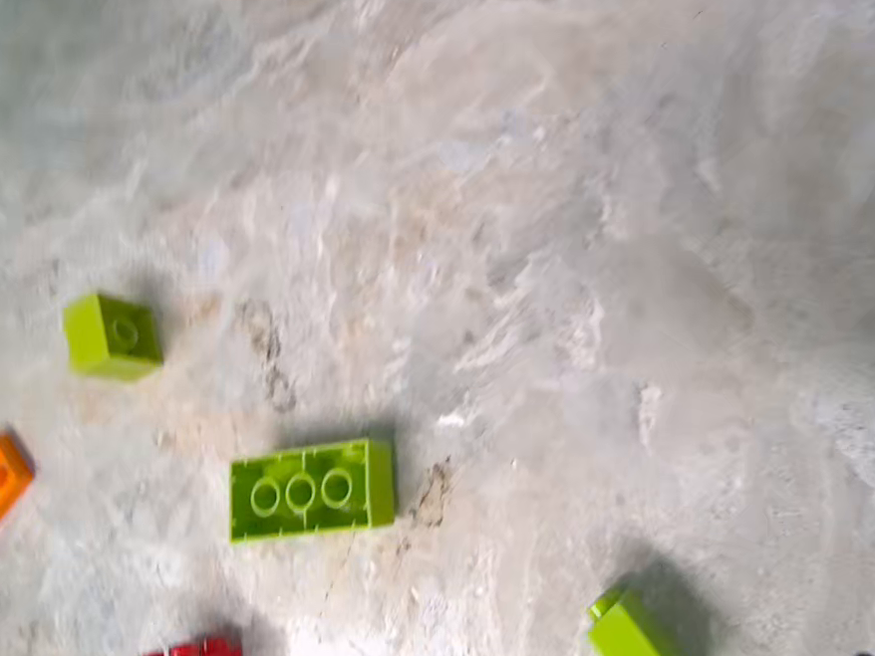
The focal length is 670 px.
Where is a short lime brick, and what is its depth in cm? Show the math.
Location: (112, 328)
Edge pixels: (104, 295), (119, 380)
Apparent span = √((119 - 104)² + (380 - 295)²) = 86 px
True span ≈ 3.8 cm
Depth = focal length · true span / apparent span = 670 · 3.8 / 86 = 29.6 cm
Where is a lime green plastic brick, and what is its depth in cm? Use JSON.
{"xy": [317, 489], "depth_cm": 26.7}
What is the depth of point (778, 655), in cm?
23.1
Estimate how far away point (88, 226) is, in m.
0.349
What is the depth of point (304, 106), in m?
0.325
